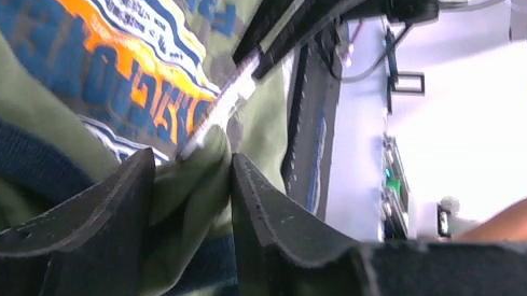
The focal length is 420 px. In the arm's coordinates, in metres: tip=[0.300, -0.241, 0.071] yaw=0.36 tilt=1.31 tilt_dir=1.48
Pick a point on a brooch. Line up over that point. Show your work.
Brooch: pixel (225, 100)
Where the gripper would land: (190, 161)
Offset right in the picture ≈ -0.010 m, ignoring height (the point only appears right of the landing spot because of the viewpoint)
Offset up in the picture ≈ 0.019 m
Picture right, in the arm's axes = (cos(yaw), sin(yaw)) = (cos(0.36), sin(0.36)) = (0.936, 0.352)
Picture up, in the arm's axes = (-sin(yaw), cos(yaw)) = (-0.352, 0.936)
Move = offset right * picture right + offset up * picture up = -0.010 * (0.936, 0.352) + 0.019 * (-0.352, 0.936) = (-0.016, 0.014) m
Target = tip + move = (0.300, -0.241) + (-0.016, 0.014) = (0.284, -0.227) m
Distance to move = sqrt((-0.016)^2 + 0.014^2) = 0.021 m
Lined up to begin with (within 0.02 m)? 0.021 >= 0.02, so no
